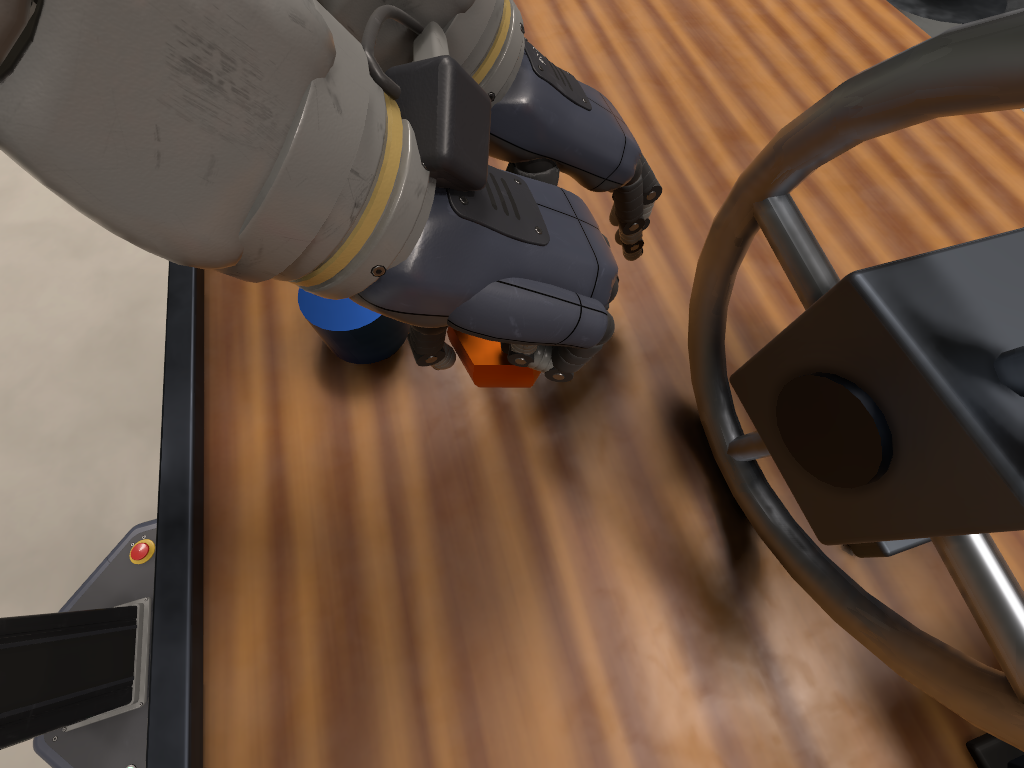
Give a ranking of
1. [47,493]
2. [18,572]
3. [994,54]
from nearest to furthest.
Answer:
[994,54] → [18,572] → [47,493]

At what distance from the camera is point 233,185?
0.259ft

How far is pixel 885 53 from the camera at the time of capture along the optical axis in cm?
57.0

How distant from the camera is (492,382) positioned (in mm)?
245

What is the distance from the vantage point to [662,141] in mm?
489

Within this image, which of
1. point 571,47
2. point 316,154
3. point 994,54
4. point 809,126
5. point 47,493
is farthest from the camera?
point 47,493

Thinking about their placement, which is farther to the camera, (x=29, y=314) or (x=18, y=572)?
(x=29, y=314)

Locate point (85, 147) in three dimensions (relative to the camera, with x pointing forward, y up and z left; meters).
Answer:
(0.065, 0.037, 0.066)

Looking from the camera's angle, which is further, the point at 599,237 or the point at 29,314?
the point at 29,314

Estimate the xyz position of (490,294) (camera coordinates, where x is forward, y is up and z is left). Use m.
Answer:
(0.132, 0.028, 0.007)

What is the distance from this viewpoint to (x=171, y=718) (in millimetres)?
248

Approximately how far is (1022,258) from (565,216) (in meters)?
0.181

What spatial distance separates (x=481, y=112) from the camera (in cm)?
11.3

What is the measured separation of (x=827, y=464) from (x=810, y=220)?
14.64 inches

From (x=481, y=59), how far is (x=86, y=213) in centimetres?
15.1

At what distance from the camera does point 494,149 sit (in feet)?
0.669

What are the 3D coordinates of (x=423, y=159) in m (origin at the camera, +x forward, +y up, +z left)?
(0.105, 0.056, 0.022)

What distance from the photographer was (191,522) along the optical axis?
11.60 inches

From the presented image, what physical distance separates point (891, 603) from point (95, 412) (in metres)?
1.771

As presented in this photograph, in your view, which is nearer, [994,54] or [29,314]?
[994,54]

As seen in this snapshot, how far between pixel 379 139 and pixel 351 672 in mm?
310

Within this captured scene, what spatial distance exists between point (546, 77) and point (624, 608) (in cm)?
31.8

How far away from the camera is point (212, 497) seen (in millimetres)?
315
